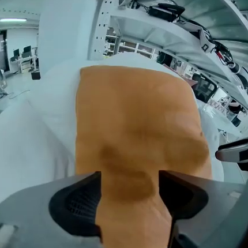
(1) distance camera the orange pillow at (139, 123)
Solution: The orange pillow at (139, 123) sits about 16.0 centimetres away.
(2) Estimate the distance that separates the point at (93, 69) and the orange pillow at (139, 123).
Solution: Looks like 19.1 centimetres.
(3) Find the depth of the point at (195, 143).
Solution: 15.5 centimetres from the camera.
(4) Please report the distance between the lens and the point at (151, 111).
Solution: I'd estimate 16.7 centimetres.
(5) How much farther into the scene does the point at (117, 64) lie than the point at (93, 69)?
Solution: About 5.3 centimetres further away.
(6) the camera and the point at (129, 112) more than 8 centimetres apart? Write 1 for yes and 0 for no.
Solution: 1
